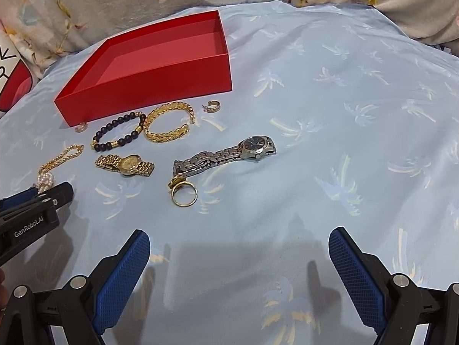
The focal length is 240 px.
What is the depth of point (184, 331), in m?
0.110
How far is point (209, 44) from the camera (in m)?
0.378
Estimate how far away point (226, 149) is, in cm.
20.2
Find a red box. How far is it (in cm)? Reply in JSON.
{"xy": [129, 62], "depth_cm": 38.3}
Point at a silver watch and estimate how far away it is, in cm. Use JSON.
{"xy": [256, 147], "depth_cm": 19.5}
